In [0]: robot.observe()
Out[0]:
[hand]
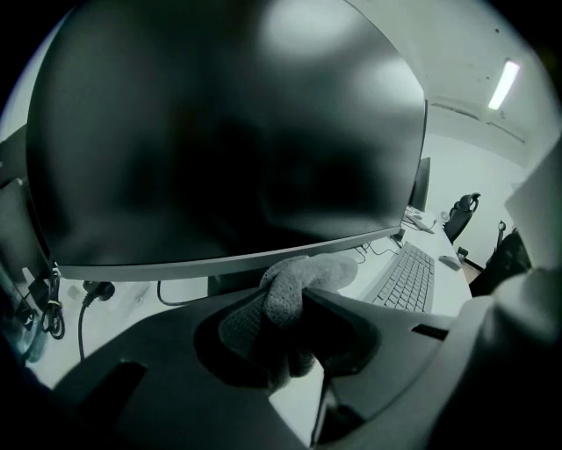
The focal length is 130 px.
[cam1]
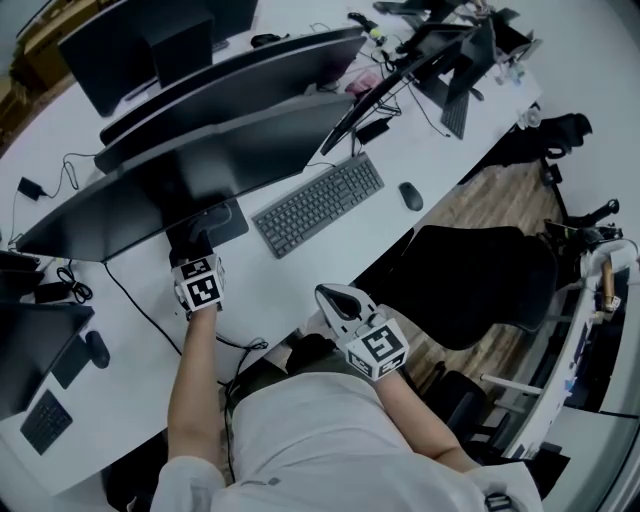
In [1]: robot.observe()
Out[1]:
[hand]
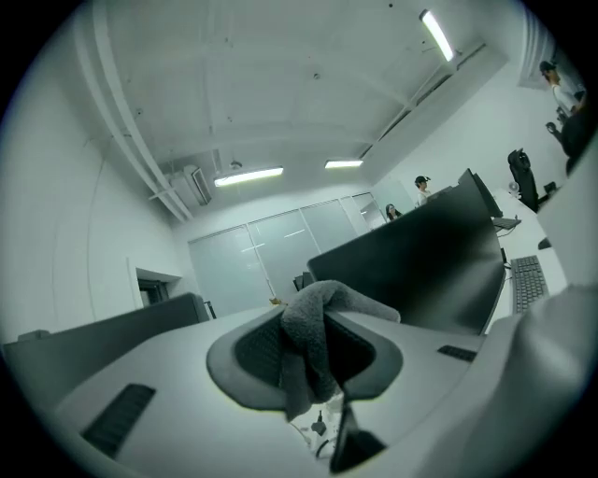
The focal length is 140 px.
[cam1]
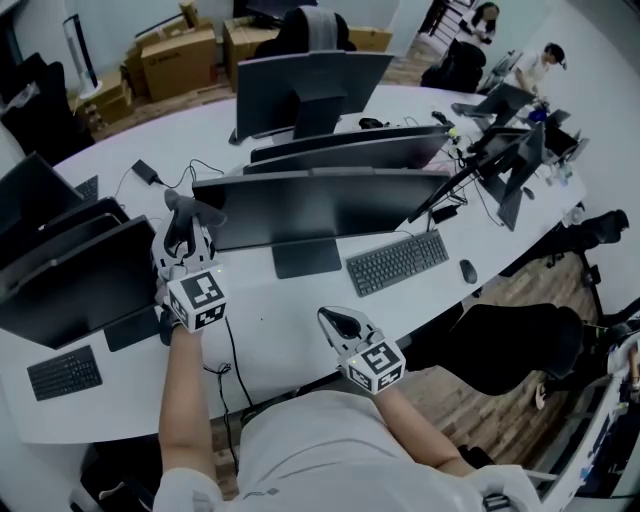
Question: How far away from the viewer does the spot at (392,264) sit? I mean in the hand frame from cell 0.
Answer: 273 millimetres

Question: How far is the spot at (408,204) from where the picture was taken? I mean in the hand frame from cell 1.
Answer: 3288 millimetres

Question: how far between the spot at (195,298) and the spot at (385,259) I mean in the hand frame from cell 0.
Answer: 461 millimetres

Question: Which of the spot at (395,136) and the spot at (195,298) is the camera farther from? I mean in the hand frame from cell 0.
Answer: The spot at (195,298)

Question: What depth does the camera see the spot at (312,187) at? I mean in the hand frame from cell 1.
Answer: 3445 millimetres

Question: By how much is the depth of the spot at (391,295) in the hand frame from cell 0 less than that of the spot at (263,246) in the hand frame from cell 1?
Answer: 2450 millimetres

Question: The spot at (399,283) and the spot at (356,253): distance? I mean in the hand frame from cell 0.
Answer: 141 millimetres

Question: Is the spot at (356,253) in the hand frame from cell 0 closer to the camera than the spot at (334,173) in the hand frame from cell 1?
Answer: Yep

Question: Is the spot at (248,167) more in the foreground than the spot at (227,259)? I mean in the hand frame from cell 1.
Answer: Nope

